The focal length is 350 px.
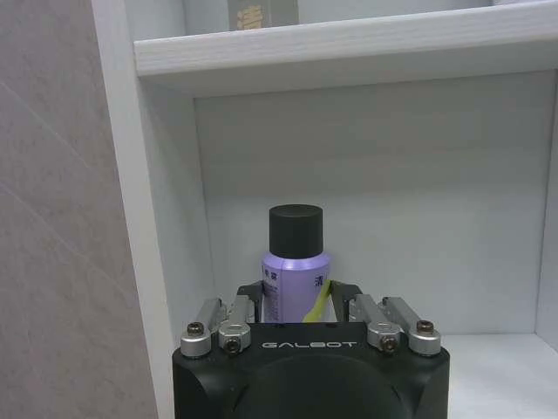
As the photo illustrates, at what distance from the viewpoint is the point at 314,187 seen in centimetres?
27.2

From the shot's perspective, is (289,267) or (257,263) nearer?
(289,267)

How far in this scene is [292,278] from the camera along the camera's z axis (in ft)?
0.688

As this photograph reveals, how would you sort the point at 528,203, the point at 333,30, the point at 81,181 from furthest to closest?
the point at 81,181 > the point at 528,203 > the point at 333,30

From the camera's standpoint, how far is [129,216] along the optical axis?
18.6 centimetres

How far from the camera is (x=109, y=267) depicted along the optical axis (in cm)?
30.5

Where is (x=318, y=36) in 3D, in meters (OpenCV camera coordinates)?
(0.018, -0.086, 0.164)

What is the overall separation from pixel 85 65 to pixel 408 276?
31.3 centimetres

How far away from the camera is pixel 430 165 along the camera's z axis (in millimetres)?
262

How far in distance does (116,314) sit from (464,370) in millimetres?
291

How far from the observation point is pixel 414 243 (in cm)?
27.4

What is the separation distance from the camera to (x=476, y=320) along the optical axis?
0.922ft

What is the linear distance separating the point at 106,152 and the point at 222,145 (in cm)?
10.2

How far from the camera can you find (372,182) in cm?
26.8

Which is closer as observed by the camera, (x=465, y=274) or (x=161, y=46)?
(x=161, y=46)

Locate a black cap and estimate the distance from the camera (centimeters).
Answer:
(296, 233), 21.0 centimeters

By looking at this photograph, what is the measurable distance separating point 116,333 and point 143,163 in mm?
209

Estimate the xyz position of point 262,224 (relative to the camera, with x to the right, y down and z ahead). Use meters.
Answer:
(-0.014, 0.009, 0.280)
